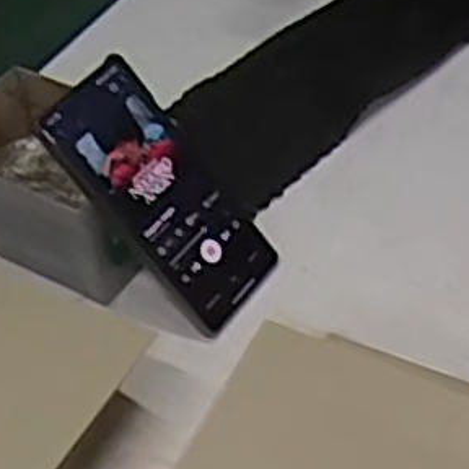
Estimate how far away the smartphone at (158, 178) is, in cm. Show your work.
Edges: (72, 87), (245, 304)
Actual size parallel to the image plane ≈ 16.7 cm
Apparent size = √((245 - 72)² + (304 - 87)²) = 278 px
Focal length ≈ 970 px
Distance from the camera = focal length · actual size / apparent size = 970 · 16.7 / 278 = 58.3 cm
